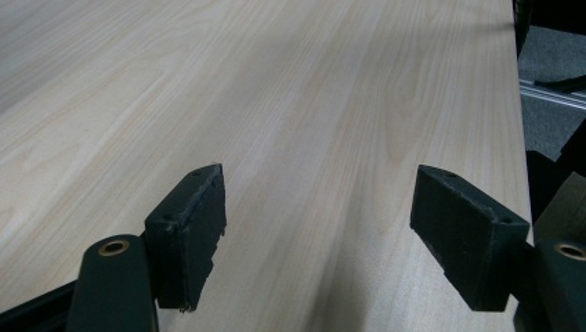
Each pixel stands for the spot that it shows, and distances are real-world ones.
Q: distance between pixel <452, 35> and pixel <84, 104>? ~270 millimetres
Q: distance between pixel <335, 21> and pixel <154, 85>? ~150 millimetres
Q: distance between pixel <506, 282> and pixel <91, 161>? ~186 millimetres
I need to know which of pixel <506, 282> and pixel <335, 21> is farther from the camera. pixel <335, 21>
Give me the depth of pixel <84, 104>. ~186 millimetres
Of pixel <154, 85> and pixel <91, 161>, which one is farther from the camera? pixel <154, 85>
